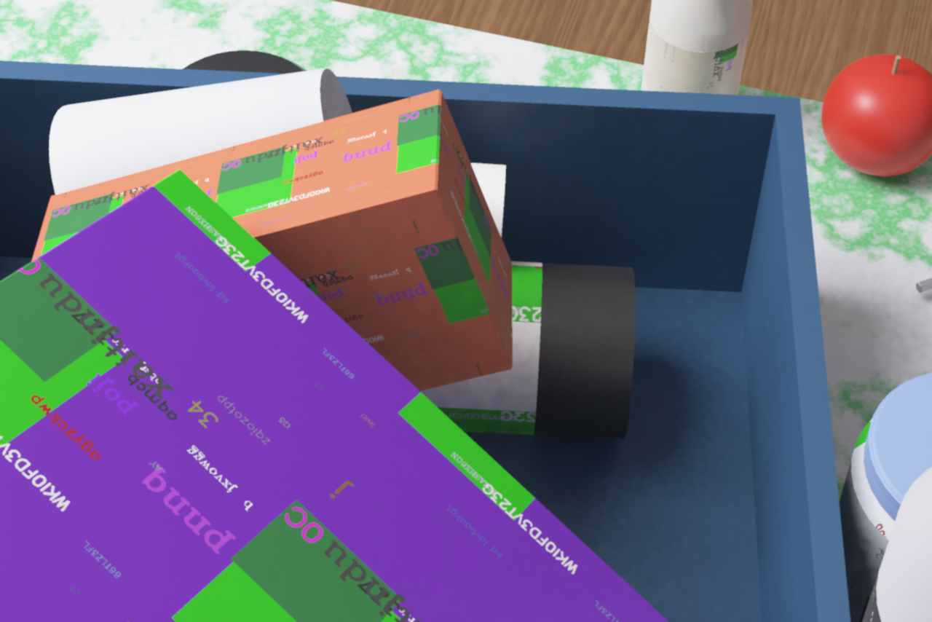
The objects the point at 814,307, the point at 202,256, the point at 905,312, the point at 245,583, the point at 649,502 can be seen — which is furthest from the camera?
the point at 905,312

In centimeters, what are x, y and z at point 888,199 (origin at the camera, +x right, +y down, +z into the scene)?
(21.4, -5.7, 98.3)

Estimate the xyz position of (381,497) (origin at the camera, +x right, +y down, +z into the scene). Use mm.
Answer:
(-27, 61, 633)

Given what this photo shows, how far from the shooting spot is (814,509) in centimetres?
70.9

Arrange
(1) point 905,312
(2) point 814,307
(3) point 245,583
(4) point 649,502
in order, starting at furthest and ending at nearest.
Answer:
(1) point 905,312 > (4) point 649,502 > (2) point 814,307 > (3) point 245,583

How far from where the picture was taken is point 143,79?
0.854 metres

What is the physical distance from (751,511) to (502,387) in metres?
0.125

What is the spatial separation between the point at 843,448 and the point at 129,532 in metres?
0.405

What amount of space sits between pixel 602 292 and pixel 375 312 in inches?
5.45

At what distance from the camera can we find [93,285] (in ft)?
2.067

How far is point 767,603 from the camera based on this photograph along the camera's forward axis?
800 mm

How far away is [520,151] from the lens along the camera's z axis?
0.871 m

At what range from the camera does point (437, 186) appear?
695 millimetres

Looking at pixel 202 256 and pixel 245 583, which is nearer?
pixel 245 583

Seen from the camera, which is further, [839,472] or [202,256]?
[839,472]

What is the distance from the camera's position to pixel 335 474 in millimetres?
629

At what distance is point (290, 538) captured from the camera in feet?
1.983

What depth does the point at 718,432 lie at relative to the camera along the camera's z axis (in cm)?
87.9

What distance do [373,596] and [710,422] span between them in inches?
12.32

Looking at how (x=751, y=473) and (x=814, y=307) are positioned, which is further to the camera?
(x=751, y=473)

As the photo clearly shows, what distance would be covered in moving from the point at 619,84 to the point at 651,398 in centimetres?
21.5

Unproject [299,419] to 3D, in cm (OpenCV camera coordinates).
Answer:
(-5.4, 3.6, 63.6)

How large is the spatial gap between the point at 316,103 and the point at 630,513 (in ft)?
0.743
